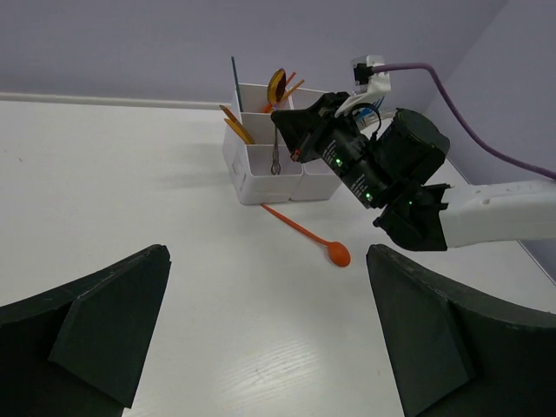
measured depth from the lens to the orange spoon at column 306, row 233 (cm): 56
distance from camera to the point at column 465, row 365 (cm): 7
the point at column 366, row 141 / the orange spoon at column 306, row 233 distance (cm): 20
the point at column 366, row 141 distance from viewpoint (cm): 41
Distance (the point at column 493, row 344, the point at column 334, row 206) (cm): 57
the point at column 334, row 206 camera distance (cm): 63
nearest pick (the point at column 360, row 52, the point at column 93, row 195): point at column 93, row 195
